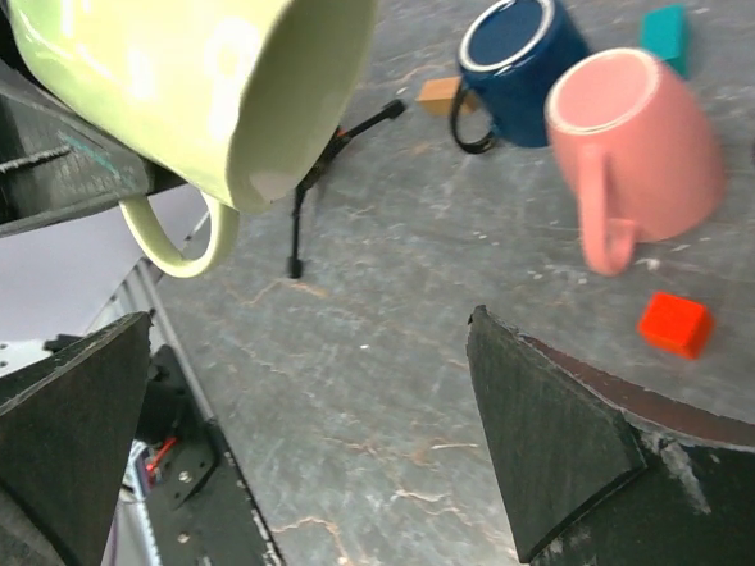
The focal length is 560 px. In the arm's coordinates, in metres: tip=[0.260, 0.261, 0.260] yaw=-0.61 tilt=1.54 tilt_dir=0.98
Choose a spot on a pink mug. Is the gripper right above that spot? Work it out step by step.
Pink mug: at (645, 144)
Where the gripper would land: (600, 501)
Error right in the picture ≈ 0.094 m
Error up in the picture ≈ 0.146 m
Picture right, in the arm's axes = (cos(yaw), sin(yaw)) = (cos(-0.61), sin(-0.61)) = (0.820, -0.573)
Picture up, in the arm's axes = (-sin(yaw), cos(yaw)) = (0.573, 0.820)
Move = error right × picture right + error up × picture up = 0.094 × (0.820, -0.573) + 0.146 × (0.573, 0.820) = (0.161, 0.066) m
New position = tip + move = (0.260, 0.261) + (0.161, 0.066) = (0.421, 0.327) m
Length of the move = √(0.161² + 0.066²) = 0.174 m
Lined up (within 0.02 m)? 0.174 ≥ 0.02, so no
